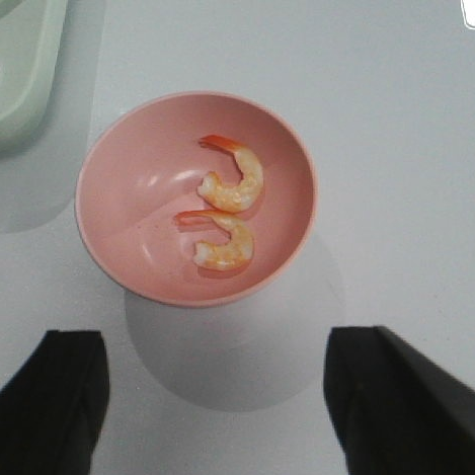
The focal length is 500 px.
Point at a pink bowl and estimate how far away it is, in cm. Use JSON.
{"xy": [144, 169], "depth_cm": 32.1}
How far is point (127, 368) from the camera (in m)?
0.30
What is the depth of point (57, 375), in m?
0.10
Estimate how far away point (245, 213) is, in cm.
31.9
